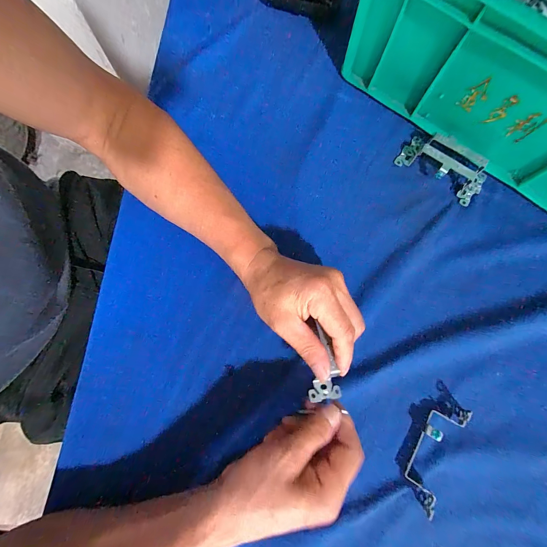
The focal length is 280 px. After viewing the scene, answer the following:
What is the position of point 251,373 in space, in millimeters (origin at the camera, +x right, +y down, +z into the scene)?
(-25, 113, 311)

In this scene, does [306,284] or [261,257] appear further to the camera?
[261,257]

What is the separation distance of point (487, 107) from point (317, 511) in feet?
1.39

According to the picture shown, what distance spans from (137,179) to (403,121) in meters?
0.34

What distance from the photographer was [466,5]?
244mm

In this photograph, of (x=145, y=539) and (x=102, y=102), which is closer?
(x=145, y=539)

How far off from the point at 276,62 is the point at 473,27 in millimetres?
248

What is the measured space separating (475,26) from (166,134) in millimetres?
306

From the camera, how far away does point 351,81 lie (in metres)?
0.38

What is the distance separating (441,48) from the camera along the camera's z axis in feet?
0.93

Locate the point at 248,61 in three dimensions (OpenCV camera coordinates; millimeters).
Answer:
(-37, -312, 408)

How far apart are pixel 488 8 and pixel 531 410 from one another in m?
0.40

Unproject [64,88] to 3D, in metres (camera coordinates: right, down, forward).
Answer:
(-0.177, -0.156, 0.234)

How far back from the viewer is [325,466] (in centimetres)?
22.5

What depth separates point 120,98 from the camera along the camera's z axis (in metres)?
0.27

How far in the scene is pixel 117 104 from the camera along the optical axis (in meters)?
0.27

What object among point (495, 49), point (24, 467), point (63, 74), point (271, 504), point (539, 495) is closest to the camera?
point (271, 504)

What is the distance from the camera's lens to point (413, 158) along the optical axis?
359mm

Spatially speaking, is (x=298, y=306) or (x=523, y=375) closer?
(x=298, y=306)

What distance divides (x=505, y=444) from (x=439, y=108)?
0.39 meters

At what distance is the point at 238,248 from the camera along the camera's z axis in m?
0.28

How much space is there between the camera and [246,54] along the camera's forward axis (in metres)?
0.40

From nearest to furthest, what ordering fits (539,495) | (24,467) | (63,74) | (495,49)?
(63,74), (495,49), (539,495), (24,467)
